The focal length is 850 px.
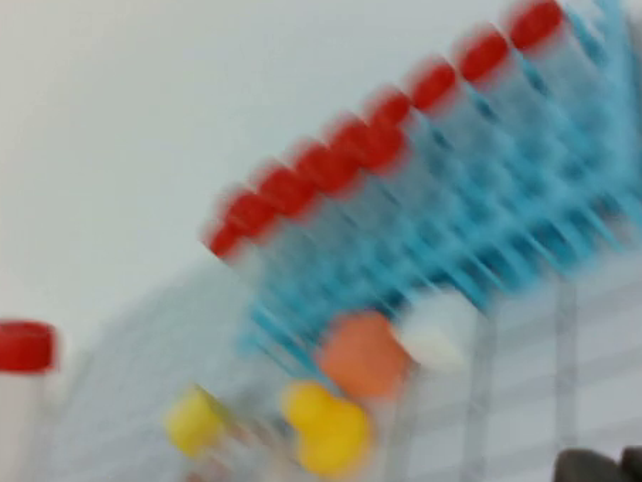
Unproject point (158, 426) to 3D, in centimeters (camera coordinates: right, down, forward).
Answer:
(-12.2, 13.8, 62.9)

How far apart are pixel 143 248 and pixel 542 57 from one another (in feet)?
1.617

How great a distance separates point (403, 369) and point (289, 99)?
290 millimetres

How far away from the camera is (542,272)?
1.478ft

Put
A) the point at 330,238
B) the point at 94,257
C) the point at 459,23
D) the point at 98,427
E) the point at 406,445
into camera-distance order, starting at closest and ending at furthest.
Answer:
the point at 406,445 < the point at 330,238 < the point at 459,23 < the point at 98,427 < the point at 94,257

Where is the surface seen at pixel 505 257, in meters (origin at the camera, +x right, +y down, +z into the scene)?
(0.092, 0.008, 0.436)

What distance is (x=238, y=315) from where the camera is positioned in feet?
2.191

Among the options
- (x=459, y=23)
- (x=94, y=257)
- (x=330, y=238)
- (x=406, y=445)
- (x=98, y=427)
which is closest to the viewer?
(x=406, y=445)

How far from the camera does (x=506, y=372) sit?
0.419m

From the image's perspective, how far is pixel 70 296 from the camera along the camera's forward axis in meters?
0.907

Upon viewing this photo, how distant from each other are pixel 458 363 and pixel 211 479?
18.1 cm

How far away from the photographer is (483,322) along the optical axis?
0.455 metres

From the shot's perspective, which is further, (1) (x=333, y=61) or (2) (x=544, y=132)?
(1) (x=333, y=61)

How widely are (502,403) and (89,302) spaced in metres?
0.598

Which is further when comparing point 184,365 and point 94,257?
point 94,257

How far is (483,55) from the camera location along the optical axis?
44.2cm

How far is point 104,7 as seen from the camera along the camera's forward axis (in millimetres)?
672

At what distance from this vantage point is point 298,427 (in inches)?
17.91

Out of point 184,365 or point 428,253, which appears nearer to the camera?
point 428,253

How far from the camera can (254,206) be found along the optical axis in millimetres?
505

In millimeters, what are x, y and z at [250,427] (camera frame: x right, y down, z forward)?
(-43, 114, 517)

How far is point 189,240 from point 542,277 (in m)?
0.432

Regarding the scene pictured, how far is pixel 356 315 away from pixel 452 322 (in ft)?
0.196
